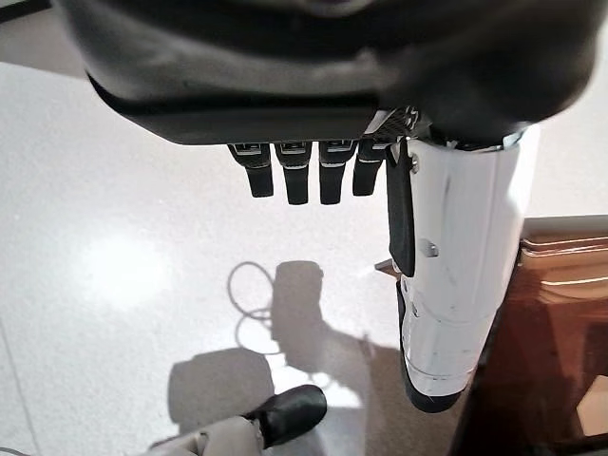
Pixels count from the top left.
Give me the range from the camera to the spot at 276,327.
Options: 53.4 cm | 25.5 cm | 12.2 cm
53.4 cm

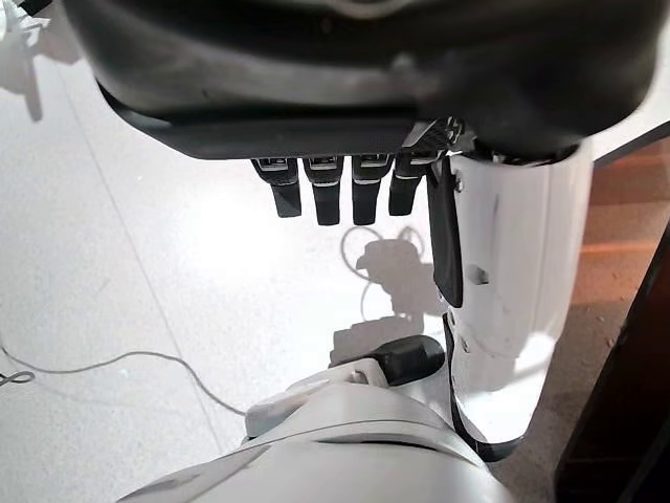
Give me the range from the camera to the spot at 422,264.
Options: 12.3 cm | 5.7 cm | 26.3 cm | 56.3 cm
56.3 cm

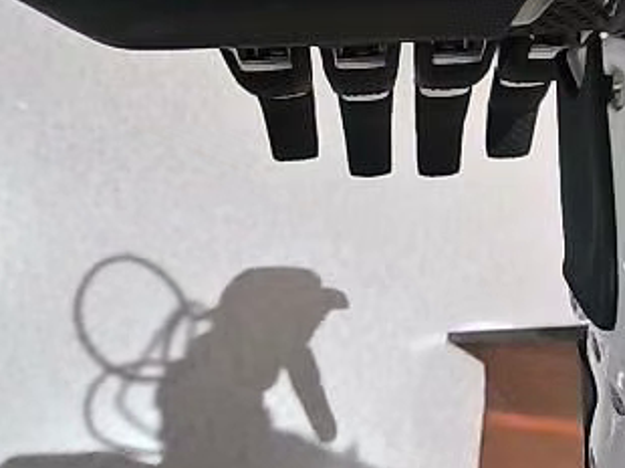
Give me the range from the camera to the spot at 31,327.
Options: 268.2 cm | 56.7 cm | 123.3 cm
56.7 cm

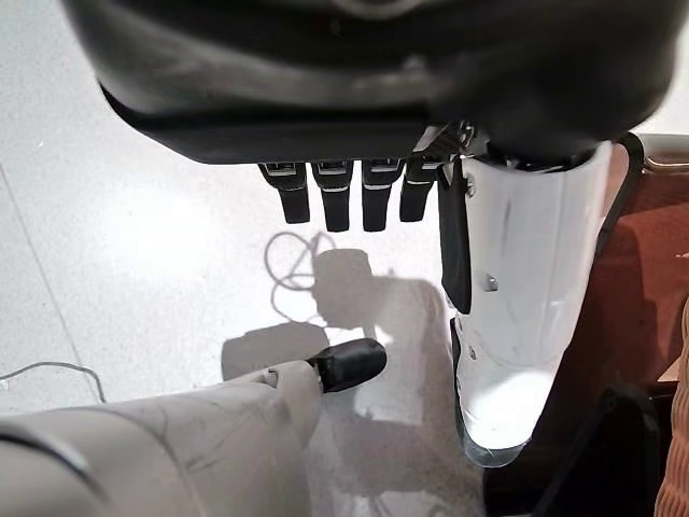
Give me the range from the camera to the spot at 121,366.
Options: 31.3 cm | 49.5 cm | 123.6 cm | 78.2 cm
49.5 cm

